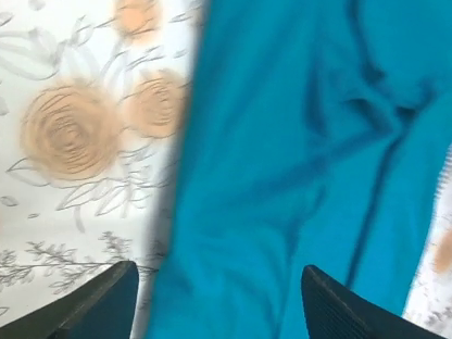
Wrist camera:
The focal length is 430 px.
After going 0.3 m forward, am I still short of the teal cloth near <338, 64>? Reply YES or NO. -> NO
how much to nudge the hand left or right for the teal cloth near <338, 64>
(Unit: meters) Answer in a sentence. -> To line the gripper up with the teal cloth near <338, 64>, it needs to move 0.068 m to the right.
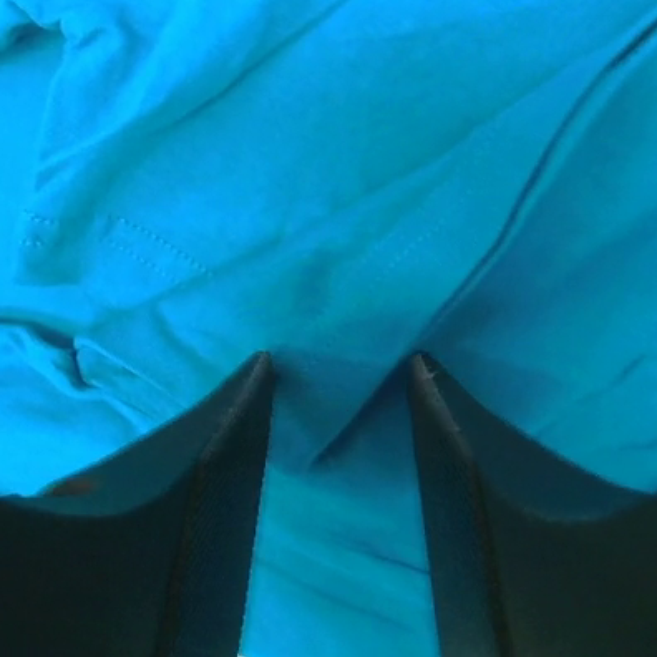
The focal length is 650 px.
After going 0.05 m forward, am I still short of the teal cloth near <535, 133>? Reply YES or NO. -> NO
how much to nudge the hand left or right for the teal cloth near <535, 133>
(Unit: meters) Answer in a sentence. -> To line the gripper up with the teal cloth near <535, 133>, it needs to move 0.041 m to the right.
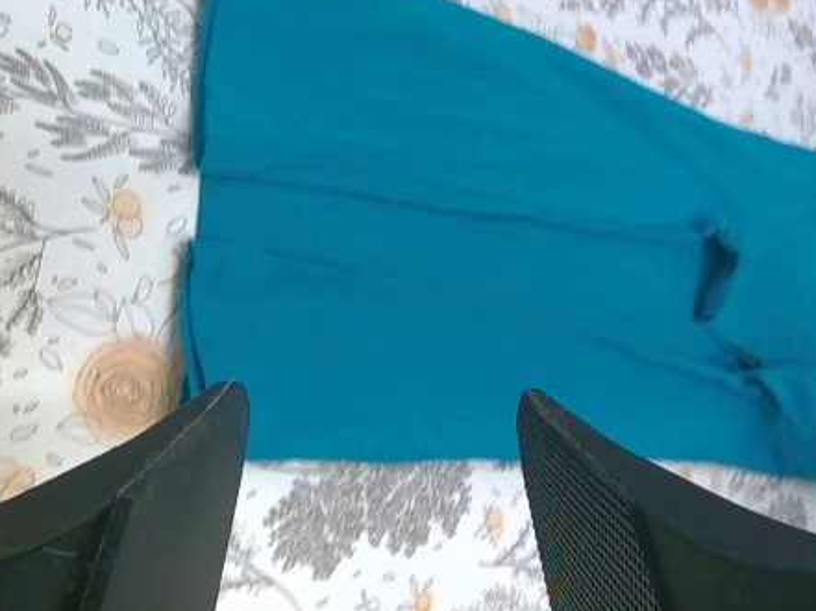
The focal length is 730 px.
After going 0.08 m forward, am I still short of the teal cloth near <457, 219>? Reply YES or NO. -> YES
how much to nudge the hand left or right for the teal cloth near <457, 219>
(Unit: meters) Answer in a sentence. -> To line the gripper up with the teal cloth near <457, 219>, it needs to move 0.039 m to the right.
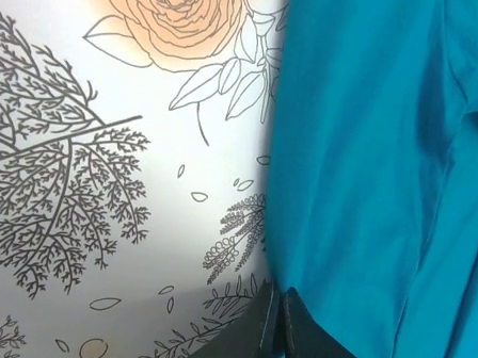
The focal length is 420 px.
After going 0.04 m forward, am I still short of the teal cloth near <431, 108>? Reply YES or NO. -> YES
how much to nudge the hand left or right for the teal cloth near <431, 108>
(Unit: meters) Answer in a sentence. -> To line the gripper up with the teal cloth near <431, 108>, it needs to move 0.061 m to the right.
